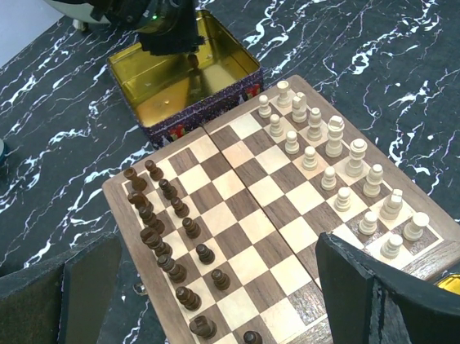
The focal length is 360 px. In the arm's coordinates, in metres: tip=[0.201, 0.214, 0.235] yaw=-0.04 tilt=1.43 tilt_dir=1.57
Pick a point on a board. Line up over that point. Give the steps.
Board: at (270, 305)
Where the gripper would land: (270, 331)
Error right in the image ~ 0.002 m
Error up in the image ~ 0.023 m
Image right, in the arm's axes = (cos(yaw), sin(yaw)) = (cos(-0.04), sin(-0.04)) = (0.999, -0.040)
Image up, in the arm's axes = (-sin(yaw), cos(yaw)) = (0.040, 0.999)
Move = error right * image right + error up * image up = 0.002 * (0.999, -0.040) + 0.023 * (0.040, 0.999) = (0.003, 0.023) m
Target = tip + move = (0.201, 0.214) + (0.003, 0.023) = (0.204, 0.237) m
Length of the move = sqrt(0.003**2 + 0.023**2) = 0.023 m
Already lined up (within 0.02 m)? 0.023 >= 0.02, so no
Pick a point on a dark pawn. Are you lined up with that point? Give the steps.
Dark pawn: at (186, 297)
Where the gripper would land: (270, 331)
Error right in the image ~ -0.067 m
Error up in the image ~ 0.025 m
Image right, in the arm's axes = (cos(yaw), sin(yaw)) = (cos(-0.04), sin(-0.04)) = (0.999, -0.040)
Image up, in the arm's axes = (-sin(yaw), cos(yaw)) = (0.040, 0.999)
Move = error right * image right + error up * image up = -0.067 * (0.999, -0.040) + 0.025 * (0.040, 0.999) = (-0.066, 0.028) m
Target = tip + move = (0.201, 0.214) + (-0.066, 0.028) = (0.135, 0.242) m
Length of the move = sqrt((-0.066)**2 + 0.028**2) = 0.072 m
Lined up (within 0.02 m)? 0.072 >= 0.02, so no
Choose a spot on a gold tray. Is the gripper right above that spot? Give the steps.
Gold tray: at (165, 81)
Where the gripper would land: (270, 331)
Error right in the image ~ -0.135 m
Error up in the image ~ 0.362 m
Image right, in the arm's axes = (cos(yaw), sin(yaw)) = (cos(-0.04), sin(-0.04)) = (0.999, -0.040)
Image up, in the arm's axes = (-sin(yaw), cos(yaw)) = (0.040, 0.999)
Move = error right * image right + error up * image up = -0.135 * (0.999, -0.040) + 0.362 * (0.040, 0.999) = (-0.120, 0.367) m
Target = tip + move = (0.201, 0.214) + (-0.120, 0.367) = (0.081, 0.581) m
Length of the move = sqrt((-0.120)**2 + 0.367**2) = 0.386 m
Lined up (within 0.02 m)? 0.386 >= 0.02, so no
